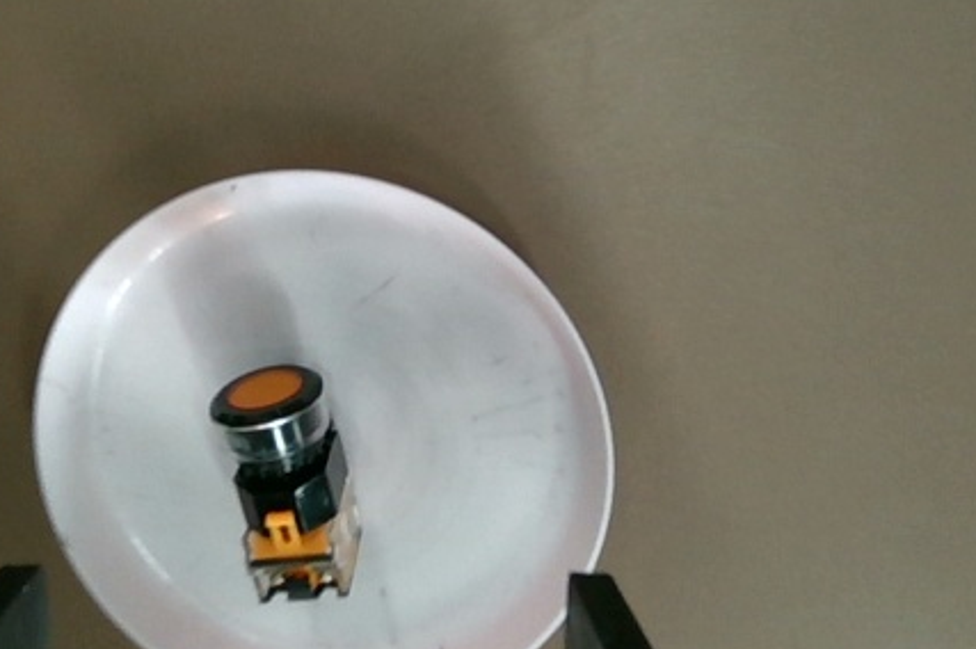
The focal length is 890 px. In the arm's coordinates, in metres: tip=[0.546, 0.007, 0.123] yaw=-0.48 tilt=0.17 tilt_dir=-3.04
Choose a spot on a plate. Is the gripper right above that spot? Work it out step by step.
Plate: pixel (467, 403)
Where the gripper would land: (390, 375)
Gap right in the picture ≈ 0.024 m
Gap up in the picture ≈ -0.008 m
Picture right, in the arm's axes = (cos(yaw), sin(yaw)) = (cos(-0.48), sin(-0.48)) = (0.887, -0.462)
Picture up, in the arm's axes = (-sin(yaw), cos(yaw)) = (0.462, 0.887)
Move = gap right × picture right + gap up × picture up = 0.024 × (0.887, -0.462) + (-0.008) × (0.462, 0.887) = (0.018, -0.018) m
Target = tip + move = (0.546, 0.007) + (0.018, -0.018) = (0.564, -0.011) m
Distance to move = √(0.018² + (-0.018)²) = 0.025 m
Lined up (within 0.02 m)? 0.025 ≥ 0.02, so no
